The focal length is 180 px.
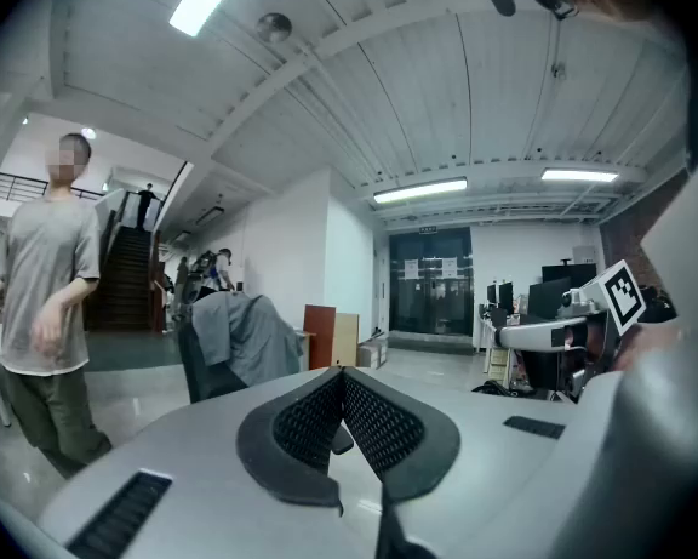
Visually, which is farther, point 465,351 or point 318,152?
point 465,351

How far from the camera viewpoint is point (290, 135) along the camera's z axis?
1715mm

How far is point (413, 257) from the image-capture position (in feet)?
14.154

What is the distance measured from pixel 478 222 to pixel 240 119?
4.568m

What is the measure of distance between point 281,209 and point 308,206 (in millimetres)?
583

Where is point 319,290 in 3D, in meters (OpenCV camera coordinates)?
(-0.353, 0.132, 2.158)

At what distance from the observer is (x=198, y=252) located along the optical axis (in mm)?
4548

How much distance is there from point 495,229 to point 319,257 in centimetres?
383.8

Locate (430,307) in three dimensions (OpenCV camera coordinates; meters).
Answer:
(1.891, 0.648, 4.041)

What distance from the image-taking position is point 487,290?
299.3 cm

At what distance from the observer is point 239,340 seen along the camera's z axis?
0.721 meters

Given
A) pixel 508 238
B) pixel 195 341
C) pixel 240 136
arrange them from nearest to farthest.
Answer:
pixel 195 341 → pixel 240 136 → pixel 508 238

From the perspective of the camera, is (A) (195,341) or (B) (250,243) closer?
(A) (195,341)

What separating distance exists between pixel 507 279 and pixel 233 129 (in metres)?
5.094

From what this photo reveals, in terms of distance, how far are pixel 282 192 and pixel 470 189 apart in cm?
313.1

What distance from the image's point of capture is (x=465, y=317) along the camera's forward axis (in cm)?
364.1

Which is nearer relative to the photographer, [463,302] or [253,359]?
[253,359]

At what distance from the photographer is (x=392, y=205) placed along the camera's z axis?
339.6 cm

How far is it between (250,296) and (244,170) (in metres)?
2.462

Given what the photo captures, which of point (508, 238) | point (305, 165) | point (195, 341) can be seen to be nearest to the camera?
point (195, 341)

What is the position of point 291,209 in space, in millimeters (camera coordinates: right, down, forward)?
(-851, -1048, 2540)

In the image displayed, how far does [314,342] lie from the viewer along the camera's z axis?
203.5 centimetres

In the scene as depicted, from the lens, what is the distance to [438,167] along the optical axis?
222.7 centimetres
